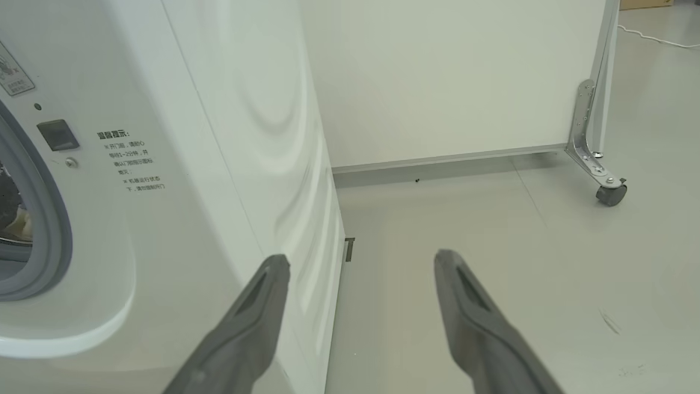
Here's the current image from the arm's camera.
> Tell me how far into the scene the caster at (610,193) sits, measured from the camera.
Around 0.792 metres.
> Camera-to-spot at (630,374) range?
Around 0.496 metres.
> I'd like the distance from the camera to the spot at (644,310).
Around 0.577 metres.
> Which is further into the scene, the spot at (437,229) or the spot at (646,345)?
The spot at (437,229).
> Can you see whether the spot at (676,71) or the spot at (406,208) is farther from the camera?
The spot at (676,71).
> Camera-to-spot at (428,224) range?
Around 0.847 metres.
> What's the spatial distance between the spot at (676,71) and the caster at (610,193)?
Around 1.030 metres.
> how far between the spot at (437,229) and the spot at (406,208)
Around 0.107 metres.
